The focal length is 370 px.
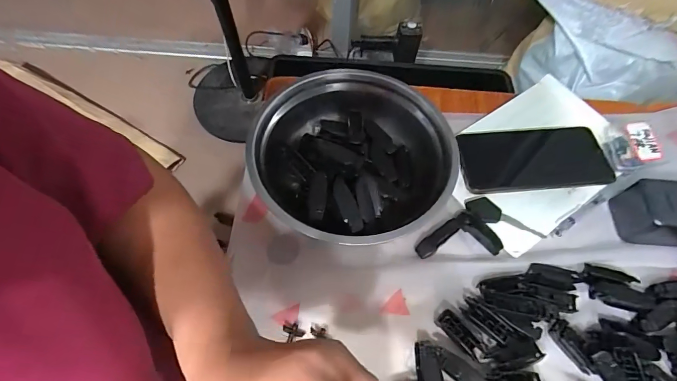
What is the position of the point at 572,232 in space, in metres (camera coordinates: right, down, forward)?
(0.245, 0.043, 0.383)

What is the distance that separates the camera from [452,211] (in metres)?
0.397

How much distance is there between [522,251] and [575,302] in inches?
2.44

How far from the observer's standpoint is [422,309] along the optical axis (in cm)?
34.6

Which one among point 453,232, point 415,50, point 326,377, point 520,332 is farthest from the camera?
point 415,50

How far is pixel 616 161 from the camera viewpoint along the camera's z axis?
41.2 cm

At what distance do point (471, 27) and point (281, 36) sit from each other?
2.203ft

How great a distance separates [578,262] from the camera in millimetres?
366

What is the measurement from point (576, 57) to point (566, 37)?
0.180 feet

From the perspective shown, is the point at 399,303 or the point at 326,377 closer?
the point at 326,377

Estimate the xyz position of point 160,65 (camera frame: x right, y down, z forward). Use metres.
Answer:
(-0.608, -0.426, 1.251)

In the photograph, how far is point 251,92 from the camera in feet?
3.762

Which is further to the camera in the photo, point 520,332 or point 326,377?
point 520,332

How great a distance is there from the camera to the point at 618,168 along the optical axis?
0.412 metres

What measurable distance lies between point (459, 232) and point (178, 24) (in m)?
1.651

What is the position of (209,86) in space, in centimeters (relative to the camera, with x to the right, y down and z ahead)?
(-41.9, -33.6, 118.4)

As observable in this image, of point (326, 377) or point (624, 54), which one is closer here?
point (326, 377)

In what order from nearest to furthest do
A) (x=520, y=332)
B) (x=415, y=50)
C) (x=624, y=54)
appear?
(x=520, y=332) < (x=624, y=54) < (x=415, y=50)

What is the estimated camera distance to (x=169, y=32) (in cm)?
163.3

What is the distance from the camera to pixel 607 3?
2.712ft

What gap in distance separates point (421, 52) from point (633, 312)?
1.043 m

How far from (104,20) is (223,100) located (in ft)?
3.125

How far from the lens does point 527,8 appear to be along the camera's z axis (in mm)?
1084
